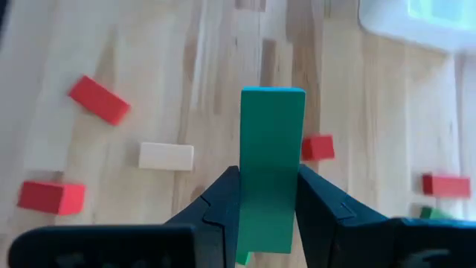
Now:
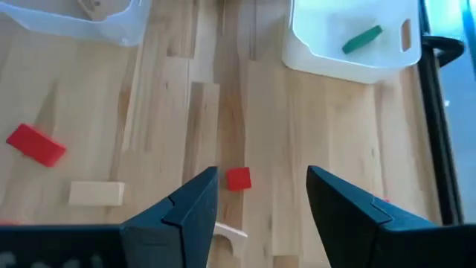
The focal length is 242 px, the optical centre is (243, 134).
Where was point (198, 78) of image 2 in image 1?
[270, 35]
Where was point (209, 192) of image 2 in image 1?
on the gripper
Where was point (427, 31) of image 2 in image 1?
out of view
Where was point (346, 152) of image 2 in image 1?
[423, 126]
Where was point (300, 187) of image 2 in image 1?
[375, 160]
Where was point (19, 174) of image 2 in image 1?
[82, 132]
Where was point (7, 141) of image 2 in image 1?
[68, 94]
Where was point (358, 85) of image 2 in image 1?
[438, 53]
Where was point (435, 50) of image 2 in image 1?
out of view
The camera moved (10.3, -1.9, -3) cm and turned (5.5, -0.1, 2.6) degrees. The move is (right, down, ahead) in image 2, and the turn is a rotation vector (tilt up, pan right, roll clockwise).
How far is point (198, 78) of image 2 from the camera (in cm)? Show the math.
Same point in image 1: (270, 35)
Lens distortion: small
Without the rotation = (270, 35) rotated by (-5.5, 0.1, -2.6) degrees = (266, 60)
Disparity in x = 266 - 198 = 68 px
Pixels from centre = 266 - 243 = 23 px
Depth = (focal length * move right - pixels from centre * move ahead) / disparity = (242 * 10.3 - 23 * (-3)) / 68 = (2492.6 - (-69)) / 68 = 2561.6 / 68 = 37.7 cm
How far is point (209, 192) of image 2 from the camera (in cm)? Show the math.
Same point in image 1: it moves with the camera, so can't triangulate
Estimated depth: about 8.4 cm
